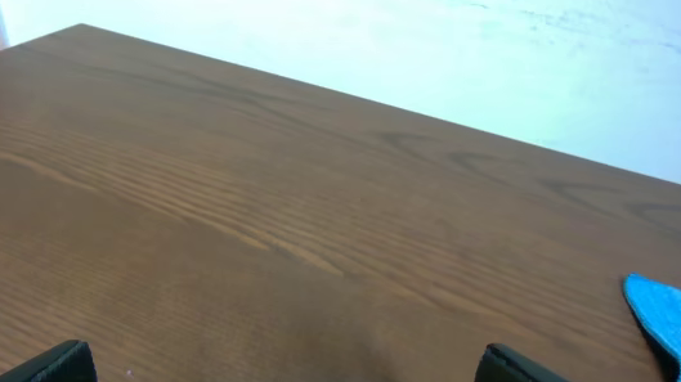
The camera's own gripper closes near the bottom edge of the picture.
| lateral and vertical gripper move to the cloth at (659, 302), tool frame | 31.5 centimetres right, 14.5 centimetres down |
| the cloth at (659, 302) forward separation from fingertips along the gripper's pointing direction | 20.8 centimetres |
